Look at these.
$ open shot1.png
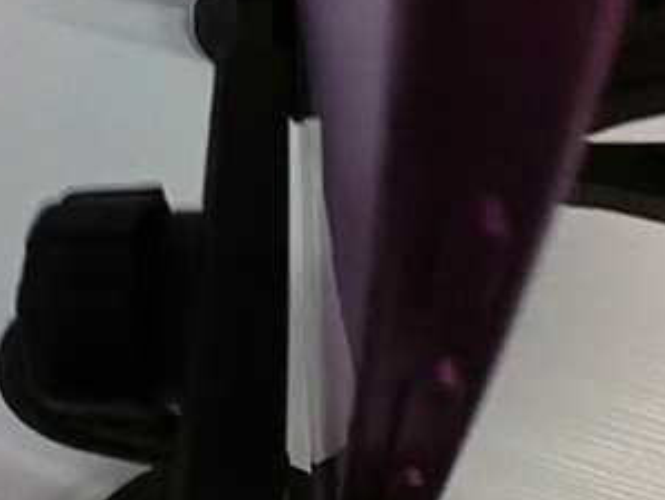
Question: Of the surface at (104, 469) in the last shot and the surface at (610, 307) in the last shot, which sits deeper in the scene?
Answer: the surface at (610, 307) in the last shot

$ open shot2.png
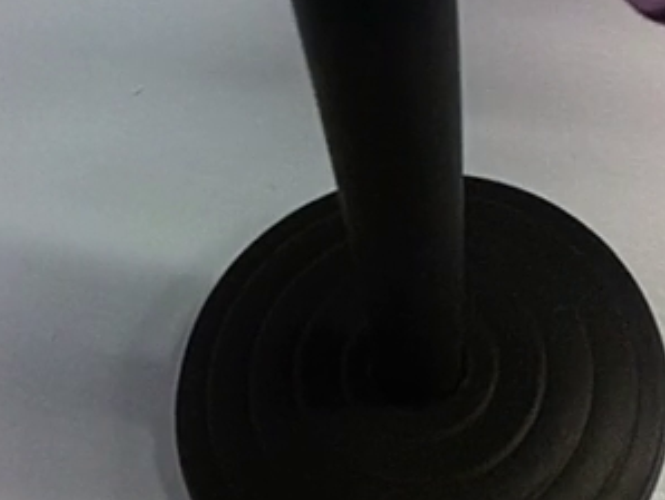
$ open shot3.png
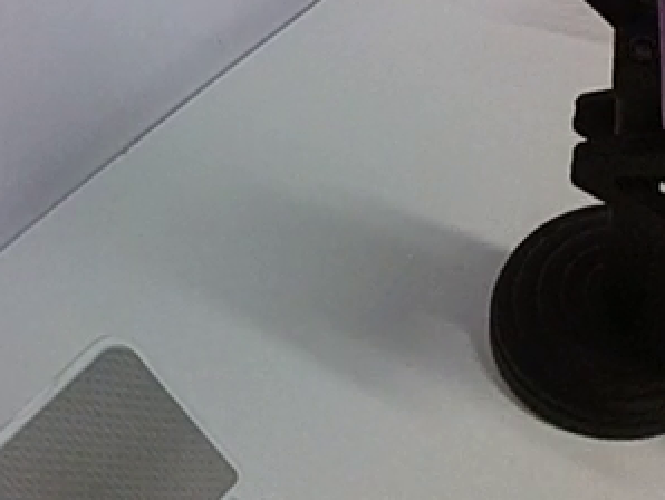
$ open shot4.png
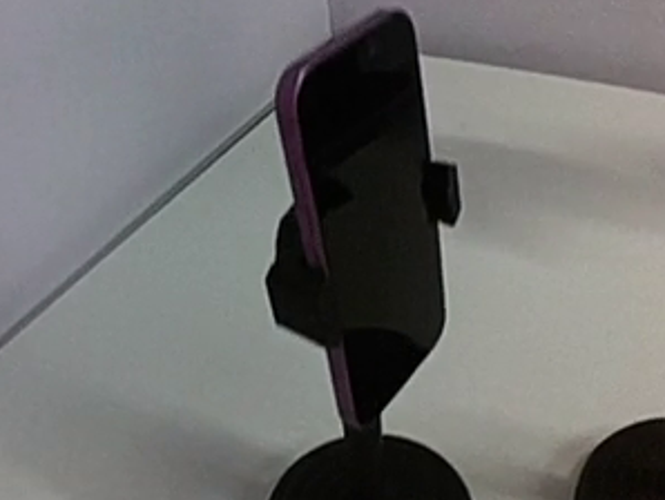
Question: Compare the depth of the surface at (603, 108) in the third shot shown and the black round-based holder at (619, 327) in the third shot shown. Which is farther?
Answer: the black round-based holder at (619, 327) in the third shot shown

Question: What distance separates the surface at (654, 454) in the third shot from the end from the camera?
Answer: 14.8 centimetres

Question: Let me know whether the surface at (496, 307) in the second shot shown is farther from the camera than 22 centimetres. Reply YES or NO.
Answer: NO

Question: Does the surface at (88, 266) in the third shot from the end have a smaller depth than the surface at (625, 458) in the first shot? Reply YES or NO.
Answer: YES

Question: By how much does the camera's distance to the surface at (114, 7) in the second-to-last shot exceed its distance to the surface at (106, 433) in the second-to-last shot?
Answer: 27.5 centimetres

